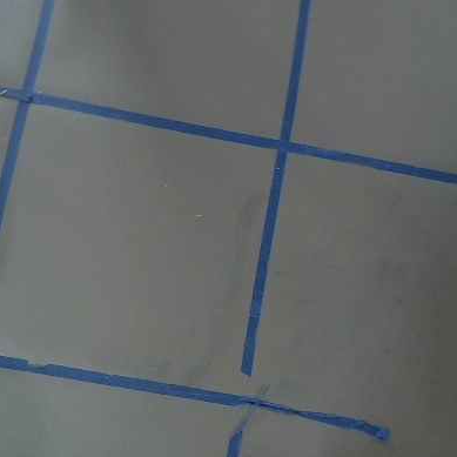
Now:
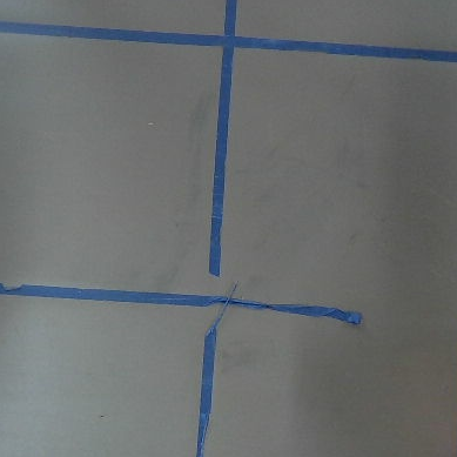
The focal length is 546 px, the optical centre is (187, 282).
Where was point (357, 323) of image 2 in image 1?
[385, 439]
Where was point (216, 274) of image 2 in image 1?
[248, 373]
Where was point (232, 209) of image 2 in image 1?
[270, 310]
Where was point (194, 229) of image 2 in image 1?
[230, 326]
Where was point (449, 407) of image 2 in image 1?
out of view
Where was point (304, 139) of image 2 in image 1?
[347, 248]
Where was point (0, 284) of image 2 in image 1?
[26, 361]
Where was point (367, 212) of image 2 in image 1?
[402, 327]
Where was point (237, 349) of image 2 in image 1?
[262, 454]
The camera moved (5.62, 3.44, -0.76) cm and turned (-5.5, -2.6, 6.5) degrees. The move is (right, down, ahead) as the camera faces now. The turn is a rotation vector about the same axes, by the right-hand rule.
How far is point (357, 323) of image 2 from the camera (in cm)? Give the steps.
Same point in image 1: (385, 439)
Lens distortion: small
With the camera's turn undone = (385, 439) rotated by (5.5, 2.6, -6.5) degrees = (423, 362)
Disparity in x = 423 - 357 = 66 px
Pixels from centre = 423 - 187 = 236 px
Depth = (focal length · move right - pixels from centre · move ahead) / disparity = (546 · 5.62 - 236 · (-0.76)) / 66 = (3068.52 - (-179.36)) / 66 = 3247.88 / 66 = 49.2 cm
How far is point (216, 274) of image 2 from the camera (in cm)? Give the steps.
Same point in image 1: (248, 373)
Lens distortion: small
With the camera's turn undone = (248, 373) rotated by (5.5, 2.6, -6.5) degrees = (279, 312)
Disparity in x = 279 - 216 = 63 px
Pixels from centre = 279 - 187 = 92 px
Depth = (focal length · move right - pixels from centre · move ahead) / disparity = (546 · 5.62 - 92 · (-0.76)) / 63 = (3068.52 - (-69.92)) / 63 = 3138.44 / 63 = 49.8 cm
